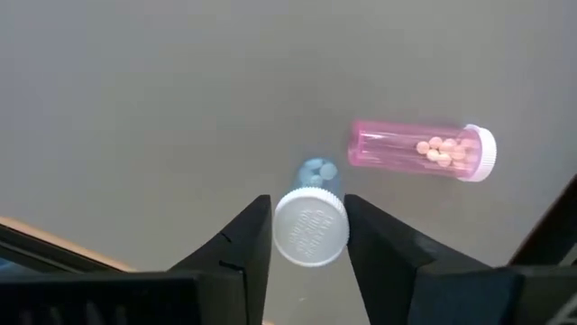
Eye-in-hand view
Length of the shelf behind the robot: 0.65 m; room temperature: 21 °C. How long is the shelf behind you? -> The shelf behind me is 0.65 m long.
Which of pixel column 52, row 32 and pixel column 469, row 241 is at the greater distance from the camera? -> pixel column 469, row 241
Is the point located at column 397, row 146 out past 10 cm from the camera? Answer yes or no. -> yes
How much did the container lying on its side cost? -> I can't tell its price from this view.
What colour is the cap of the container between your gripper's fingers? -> The cap is white.
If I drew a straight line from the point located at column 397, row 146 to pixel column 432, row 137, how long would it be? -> 1.7 cm
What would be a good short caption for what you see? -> Gripper over two small pill bottles
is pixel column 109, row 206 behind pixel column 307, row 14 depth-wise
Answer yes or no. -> yes
